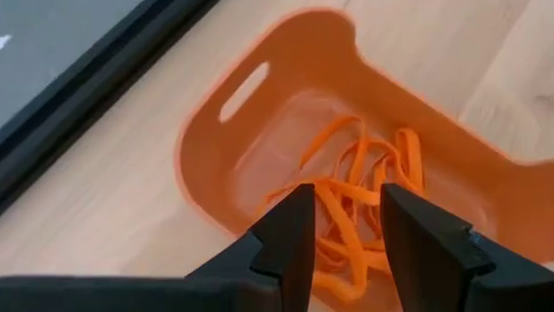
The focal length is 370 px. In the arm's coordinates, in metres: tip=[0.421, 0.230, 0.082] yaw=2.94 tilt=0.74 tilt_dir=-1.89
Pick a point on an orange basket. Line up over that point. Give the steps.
Orange basket: pixel (529, 205)
Where the gripper would land: (321, 239)
Gap right in the image: about 0.095 m
Gap up in the image: about 0.013 m
Image right, in the arm's axes = (cos(yaw), sin(yaw)) = (cos(2.94), sin(2.94)) = (-0.980, 0.200)
Image up, in the arm's axes = (-sin(yaw), cos(yaw)) = (-0.200, -0.980)
Move = gap right * image right + gap up * image up = 0.095 * (-0.980, 0.200) + 0.013 * (-0.200, -0.980) = (-0.096, 0.006) m
Target = tip + move = (0.421, 0.230) + (-0.096, 0.006) = (0.325, 0.236) m
Length of the move = sqrt((-0.096)^2 + 0.006^2) = 0.096 m
Lined up already (within 0.02 m)? 0.096 >= 0.02, so no
